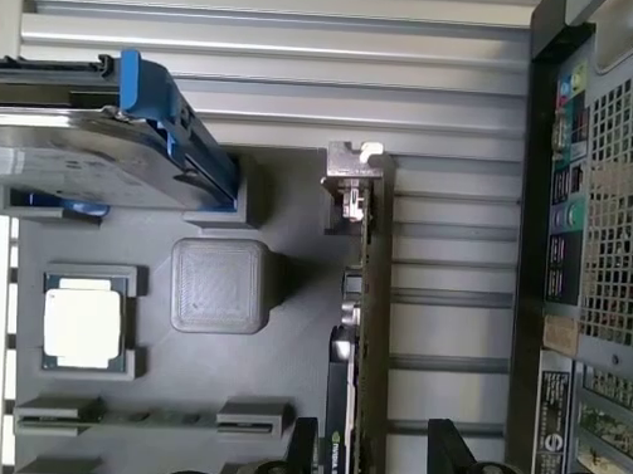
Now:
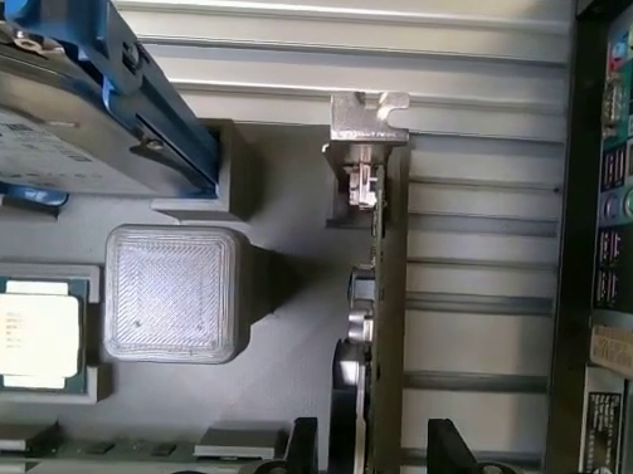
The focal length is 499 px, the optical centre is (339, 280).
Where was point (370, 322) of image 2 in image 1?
[358, 310]
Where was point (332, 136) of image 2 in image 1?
[328, 173]
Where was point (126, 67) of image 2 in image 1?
[182, 126]
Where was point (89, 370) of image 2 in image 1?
[128, 352]
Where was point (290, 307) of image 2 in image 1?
[294, 299]
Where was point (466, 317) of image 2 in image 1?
[442, 309]
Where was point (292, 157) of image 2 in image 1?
[296, 175]
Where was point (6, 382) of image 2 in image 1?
[60, 363]
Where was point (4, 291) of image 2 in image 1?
[57, 287]
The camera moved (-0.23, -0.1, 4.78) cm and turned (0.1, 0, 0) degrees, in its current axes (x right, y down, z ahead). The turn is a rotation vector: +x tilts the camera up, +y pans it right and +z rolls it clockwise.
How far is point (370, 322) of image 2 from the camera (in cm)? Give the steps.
Same point in image 1: (358, 310)
Lens distortion: small
Corrected for the turn = (358, 310) rotated by (-0.1, 0, 0) degrees = (358, 311)
Shift in x = 358 - 370 = -12 px
Pixels from centre = 358 - 339 = 19 px
Depth = (focal length · move right - pixels from centre · move ahead) / shift = (499 · (-0.23) - 19 · 4.78) / (-12) = (-114.77 - 90.82) / (-12) = -205.59 / (-12) = 17.1 cm
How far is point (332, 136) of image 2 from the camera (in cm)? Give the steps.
Same point in image 1: (328, 173)
Lens distortion: small
Corrected for the turn = (328, 173) rotated by (-0.1, 0, 0) degrees = (328, 174)
Shift in y = 174 - 136 = 38 px
Pixels from centre = 174 - 280 = -106 px
Depth = (focal length · move down - pixels from centre · move ahead) / shift = (499 · (-0.1) - (-106) · 4.78) / 38 = (-49.9 - (-506.68)) / 38 = 456.78 / 38 = 12.0 cm
